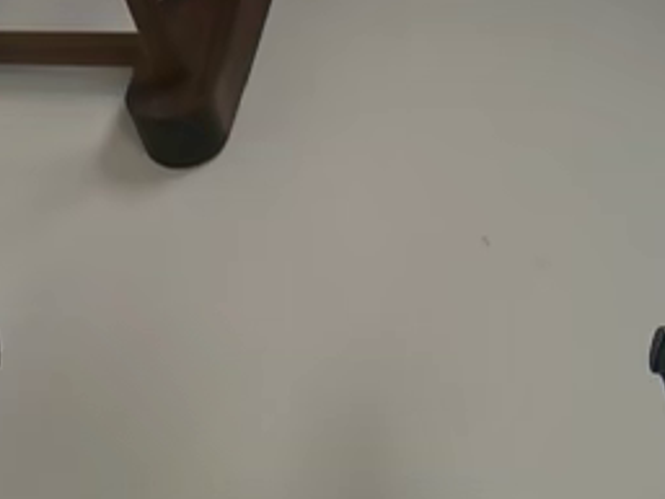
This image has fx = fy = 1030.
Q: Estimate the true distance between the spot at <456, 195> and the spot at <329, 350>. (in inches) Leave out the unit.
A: 1.8
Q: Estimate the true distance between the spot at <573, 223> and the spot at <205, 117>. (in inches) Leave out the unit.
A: 3.3
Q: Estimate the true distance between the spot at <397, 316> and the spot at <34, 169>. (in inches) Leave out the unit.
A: 4.0
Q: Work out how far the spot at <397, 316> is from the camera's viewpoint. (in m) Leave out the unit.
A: 0.209
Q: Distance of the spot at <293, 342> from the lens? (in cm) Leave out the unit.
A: 20.8
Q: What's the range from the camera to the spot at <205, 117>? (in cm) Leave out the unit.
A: 23.5
